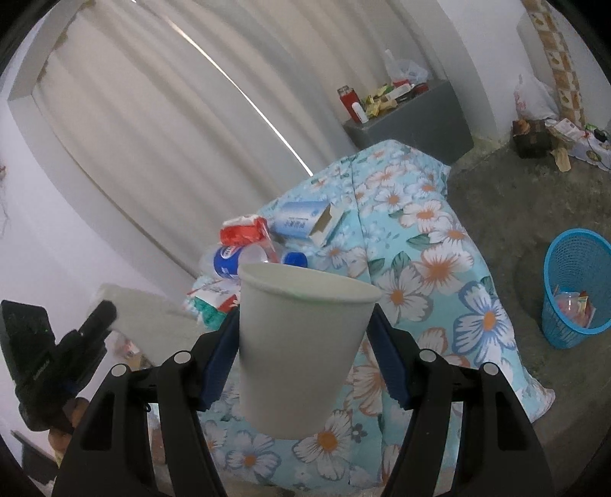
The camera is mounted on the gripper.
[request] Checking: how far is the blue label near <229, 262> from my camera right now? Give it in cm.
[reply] 35.9
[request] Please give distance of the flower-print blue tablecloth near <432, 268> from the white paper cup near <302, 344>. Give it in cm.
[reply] 18.4
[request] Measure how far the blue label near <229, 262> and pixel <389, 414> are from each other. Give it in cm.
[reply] 30.4
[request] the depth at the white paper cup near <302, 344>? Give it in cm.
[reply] 8.2
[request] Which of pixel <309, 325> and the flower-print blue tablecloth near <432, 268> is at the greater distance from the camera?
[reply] flower-print blue tablecloth near <432, 268>
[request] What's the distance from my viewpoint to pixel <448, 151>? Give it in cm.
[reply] 92.0
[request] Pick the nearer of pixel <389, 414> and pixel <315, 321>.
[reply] pixel <315, 321>
